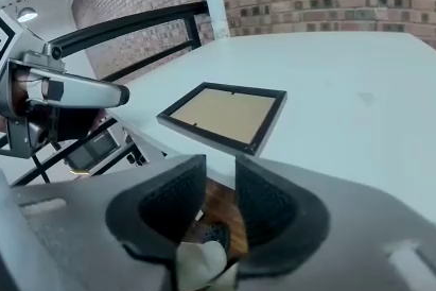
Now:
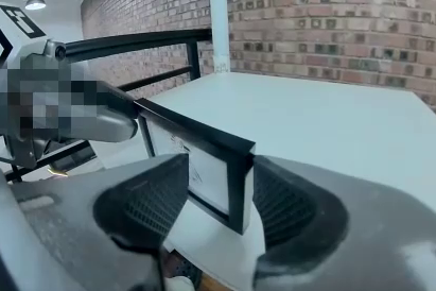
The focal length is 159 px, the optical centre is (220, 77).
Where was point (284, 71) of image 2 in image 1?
[284, 31]
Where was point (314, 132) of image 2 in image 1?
[316, 66]
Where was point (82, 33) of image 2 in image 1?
hidden
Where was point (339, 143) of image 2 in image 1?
[341, 72]
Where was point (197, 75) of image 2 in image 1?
[198, 46]
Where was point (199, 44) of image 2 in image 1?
[197, 17]
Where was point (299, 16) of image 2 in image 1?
out of view
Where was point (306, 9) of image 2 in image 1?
out of view
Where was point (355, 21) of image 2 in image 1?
out of view
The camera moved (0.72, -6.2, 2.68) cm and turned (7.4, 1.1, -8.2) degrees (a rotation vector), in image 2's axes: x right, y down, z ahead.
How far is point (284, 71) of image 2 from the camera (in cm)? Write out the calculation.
Match in image 1: (284, 31)
Lens distortion: too large to triangulate
Depth ≈ 85.9 cm
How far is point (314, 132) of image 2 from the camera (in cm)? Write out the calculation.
Match in image 1: (316, 66)
Lens distortion: too large to triangulate
Depth ≈ 27.7 cm
